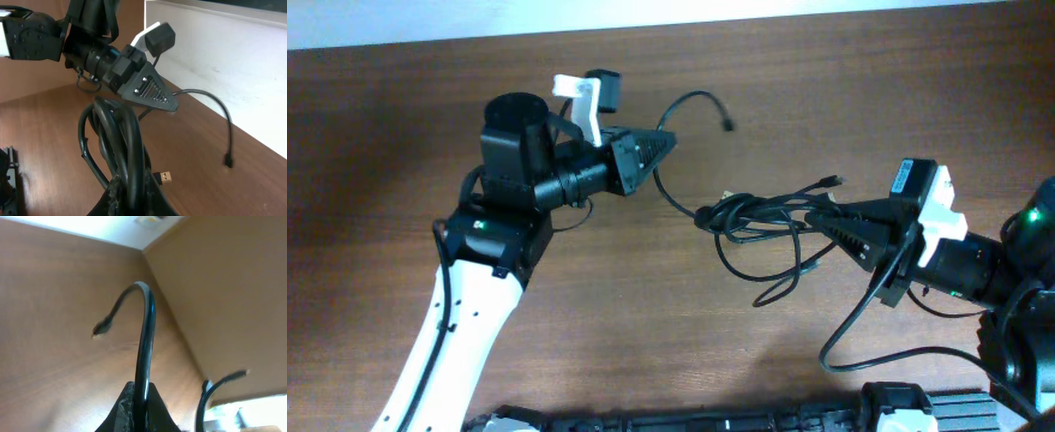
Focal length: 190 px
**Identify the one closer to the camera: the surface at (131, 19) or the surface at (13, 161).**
surface at (13, 161)

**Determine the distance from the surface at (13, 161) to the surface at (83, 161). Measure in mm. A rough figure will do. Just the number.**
222

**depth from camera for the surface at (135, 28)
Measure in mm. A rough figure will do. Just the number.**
1076

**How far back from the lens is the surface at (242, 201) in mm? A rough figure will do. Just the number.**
509

